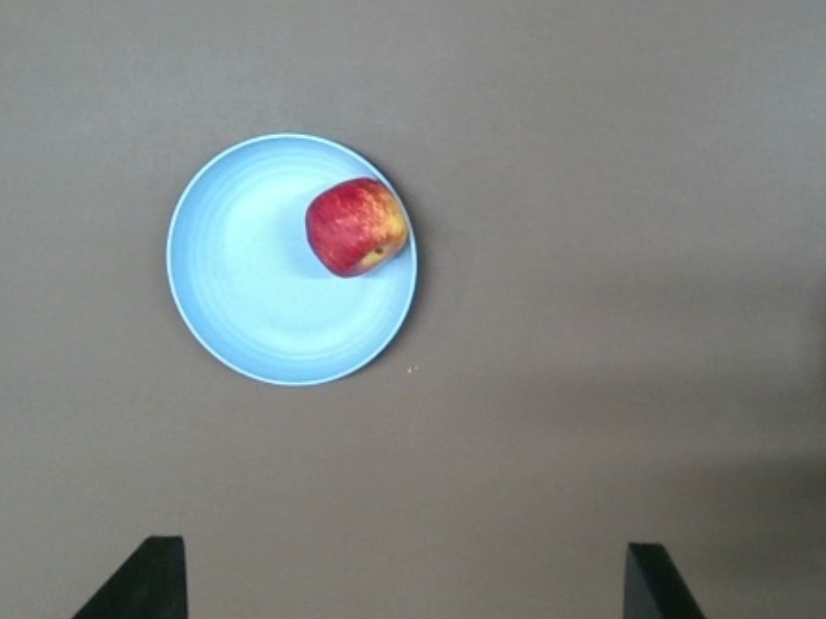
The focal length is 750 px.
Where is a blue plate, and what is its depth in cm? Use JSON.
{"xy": [287, 323], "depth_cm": 60.9}
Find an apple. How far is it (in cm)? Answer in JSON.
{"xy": [356, 220], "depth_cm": 53.0}
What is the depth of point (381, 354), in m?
0.62
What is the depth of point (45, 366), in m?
0.63
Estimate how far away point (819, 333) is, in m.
0.60
